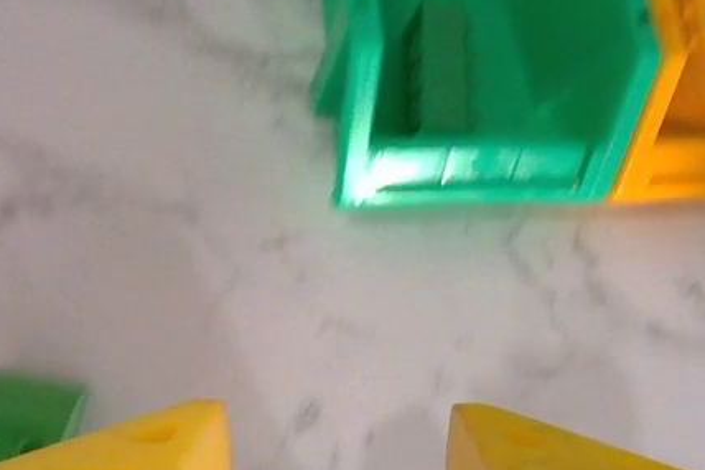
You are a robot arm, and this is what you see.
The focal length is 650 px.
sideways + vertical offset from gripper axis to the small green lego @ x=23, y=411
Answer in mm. 103 left / 79 down
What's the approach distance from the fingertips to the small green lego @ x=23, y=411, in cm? 8.2
